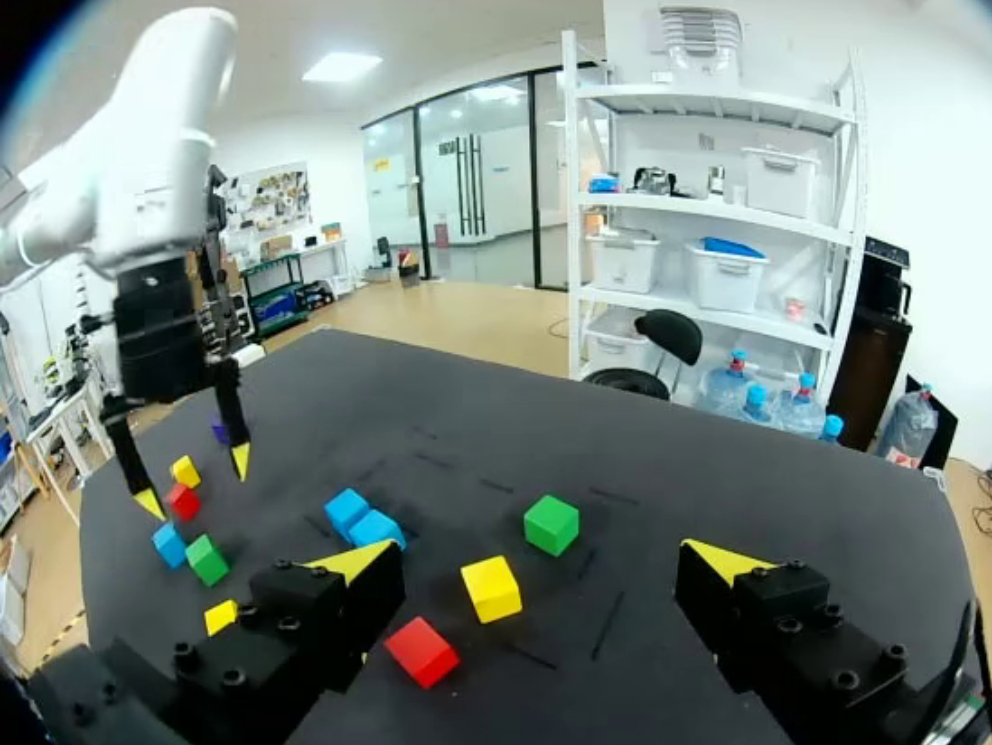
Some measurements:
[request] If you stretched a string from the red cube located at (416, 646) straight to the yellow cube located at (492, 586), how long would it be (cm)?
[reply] Estimated: 6.2 cm.
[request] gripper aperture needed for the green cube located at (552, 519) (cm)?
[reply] Probably around 4.2 cm.
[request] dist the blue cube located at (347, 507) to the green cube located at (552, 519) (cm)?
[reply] About 16.7 cm apart.
